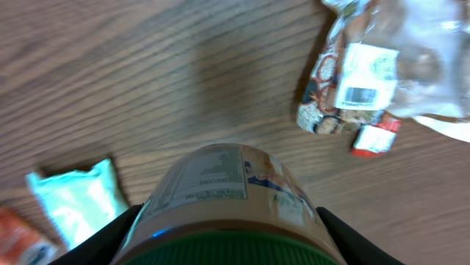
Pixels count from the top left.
Question: What's the printed label at column 368, row 82's width?
A: 27 millimeters
B: 43 millimeters
Answer: B

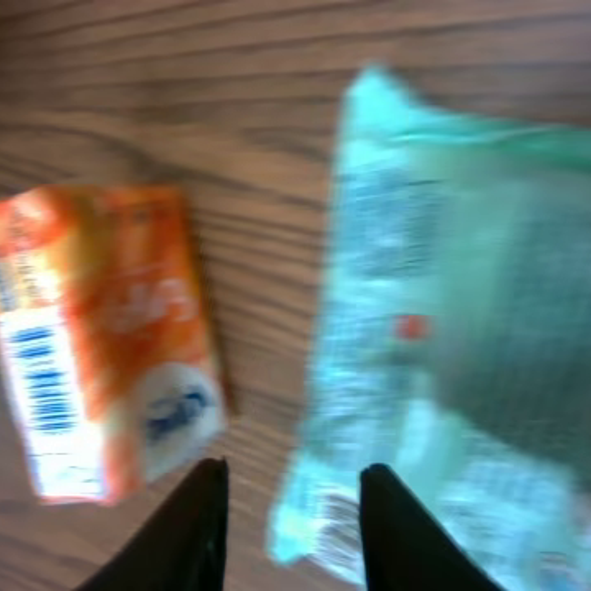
Question: What's the orange snack packet at column 79, row 248's width?
A: 54 millimeters
B: 27 millimeters
Answer: A

